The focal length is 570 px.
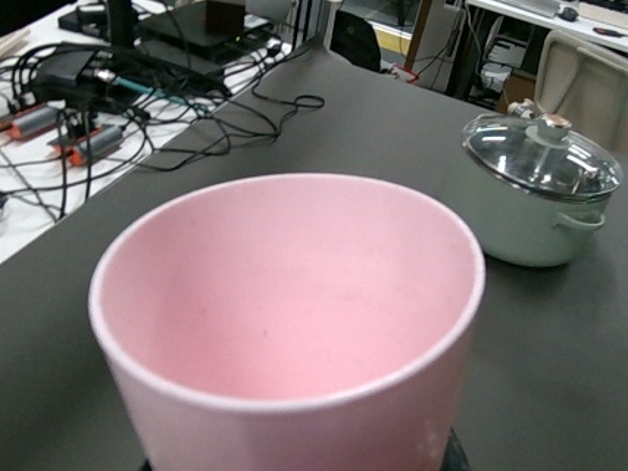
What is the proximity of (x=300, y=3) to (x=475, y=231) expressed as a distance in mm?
783

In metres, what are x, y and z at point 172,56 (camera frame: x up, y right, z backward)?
(0.352, -0.277, -1.152)

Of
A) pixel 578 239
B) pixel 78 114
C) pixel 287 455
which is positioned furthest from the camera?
pixel 78 114

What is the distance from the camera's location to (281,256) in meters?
0.140

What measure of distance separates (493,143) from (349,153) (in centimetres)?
28.6

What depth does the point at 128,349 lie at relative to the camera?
0.108 m

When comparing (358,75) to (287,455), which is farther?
(358,75)

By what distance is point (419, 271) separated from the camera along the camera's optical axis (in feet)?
0.403

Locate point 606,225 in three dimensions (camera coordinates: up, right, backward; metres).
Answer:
(0.017, 0.518, -0.977)

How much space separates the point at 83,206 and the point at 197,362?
28.01 inches

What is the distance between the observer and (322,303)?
14.5 centimetres

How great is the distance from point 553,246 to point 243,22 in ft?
2.631

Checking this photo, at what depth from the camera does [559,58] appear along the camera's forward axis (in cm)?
154.1

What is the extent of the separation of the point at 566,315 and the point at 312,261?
2.388ft

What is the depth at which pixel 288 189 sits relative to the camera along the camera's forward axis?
0.133 m

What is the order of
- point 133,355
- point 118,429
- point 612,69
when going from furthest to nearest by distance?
point 612,69 > point 118,429 > point 133,355

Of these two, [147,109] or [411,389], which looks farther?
[147,109]

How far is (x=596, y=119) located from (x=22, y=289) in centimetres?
142.5

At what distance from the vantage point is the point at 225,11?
1.210m

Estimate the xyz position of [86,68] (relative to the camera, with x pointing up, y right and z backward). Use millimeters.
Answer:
(282, -385, -996)

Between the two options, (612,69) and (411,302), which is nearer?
(411,302)

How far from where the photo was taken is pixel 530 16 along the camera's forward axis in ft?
6.823

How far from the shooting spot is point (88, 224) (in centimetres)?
76.2
